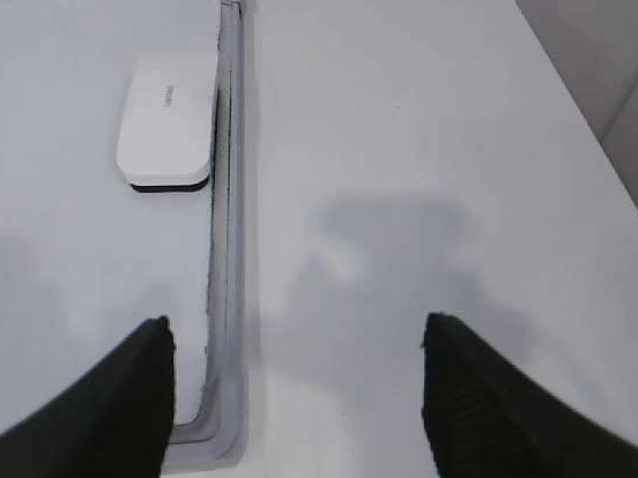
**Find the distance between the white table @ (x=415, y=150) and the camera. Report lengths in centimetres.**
around 42.0 centimetres

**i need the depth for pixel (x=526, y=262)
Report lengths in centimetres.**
around 36.4 centimetres

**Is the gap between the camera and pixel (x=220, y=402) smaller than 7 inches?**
no

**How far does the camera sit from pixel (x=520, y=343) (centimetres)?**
around 33.0 centimetres

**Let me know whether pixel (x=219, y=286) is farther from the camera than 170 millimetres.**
yes

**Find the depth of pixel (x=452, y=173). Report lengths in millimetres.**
around 407 millimetres

